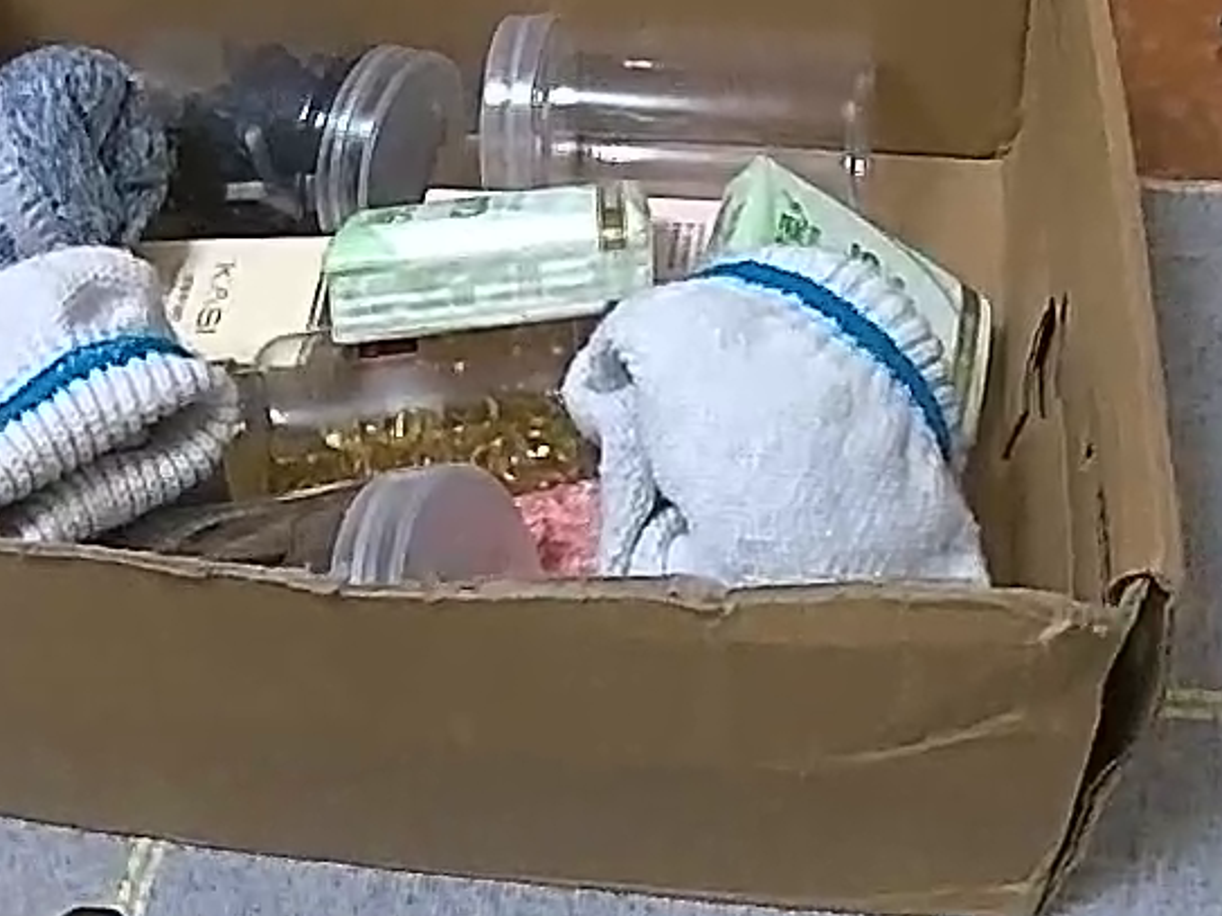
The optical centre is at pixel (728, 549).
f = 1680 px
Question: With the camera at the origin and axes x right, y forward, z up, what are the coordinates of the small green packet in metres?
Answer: [-0.039, 0.315, 0.053]

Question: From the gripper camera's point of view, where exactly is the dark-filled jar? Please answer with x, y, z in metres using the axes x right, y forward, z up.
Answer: [-0.090, 0.375, 0.100]

